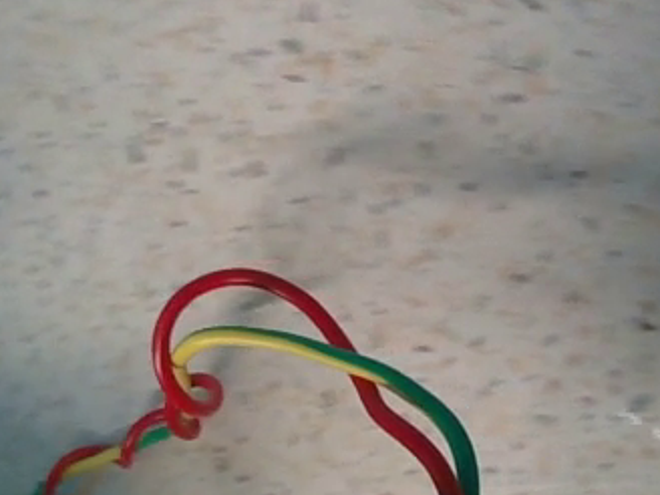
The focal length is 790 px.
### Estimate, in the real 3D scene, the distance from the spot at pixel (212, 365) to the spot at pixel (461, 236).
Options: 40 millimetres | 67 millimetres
67 millimetres

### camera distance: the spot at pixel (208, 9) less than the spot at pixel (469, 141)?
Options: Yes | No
No

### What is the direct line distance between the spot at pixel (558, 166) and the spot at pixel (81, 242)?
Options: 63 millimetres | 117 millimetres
117 millimetres

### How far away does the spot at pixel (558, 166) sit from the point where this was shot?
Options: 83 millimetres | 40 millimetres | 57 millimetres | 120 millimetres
120 millimetres

